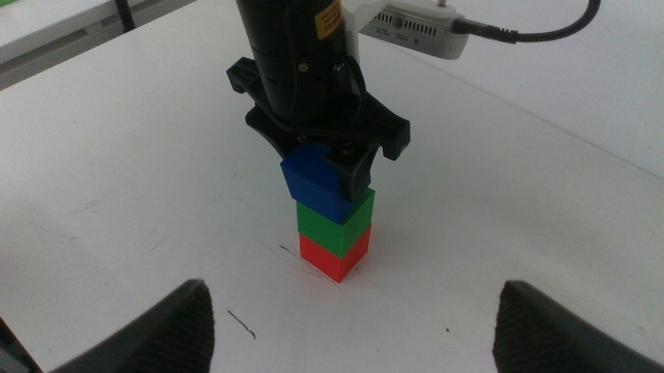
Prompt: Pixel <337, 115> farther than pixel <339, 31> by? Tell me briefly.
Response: Depth difference is 4.1 cm.

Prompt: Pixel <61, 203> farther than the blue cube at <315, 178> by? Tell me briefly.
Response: Depth difference is 16.8 cm.

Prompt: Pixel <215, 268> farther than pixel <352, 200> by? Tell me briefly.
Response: Depth difference is 11.3 cm.

